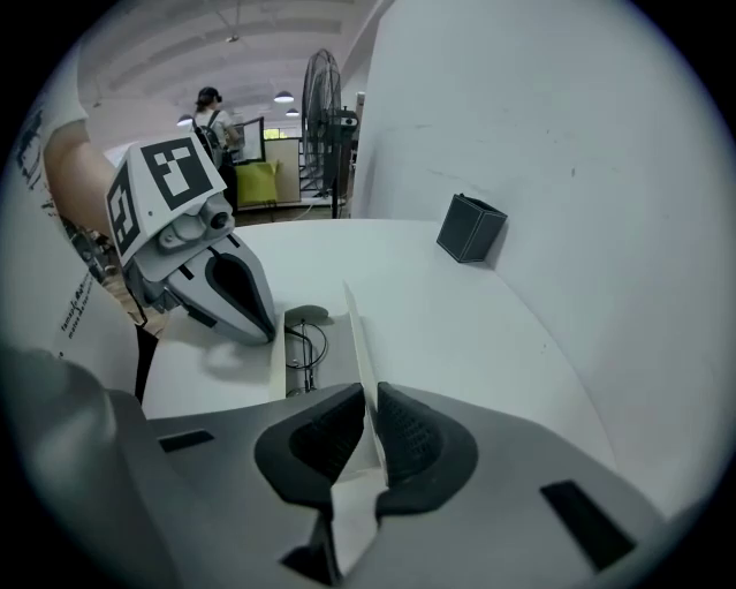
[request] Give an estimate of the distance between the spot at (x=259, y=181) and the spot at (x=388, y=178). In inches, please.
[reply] approx. 56.2 inches
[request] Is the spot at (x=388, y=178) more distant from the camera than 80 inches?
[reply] no
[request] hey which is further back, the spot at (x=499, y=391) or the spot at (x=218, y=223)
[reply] the spot at (x=499, y=391)
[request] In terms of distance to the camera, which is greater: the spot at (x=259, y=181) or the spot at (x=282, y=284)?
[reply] the spot at (x=259, y=181)
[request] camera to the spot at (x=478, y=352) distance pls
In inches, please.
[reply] approx. 8.4 inches
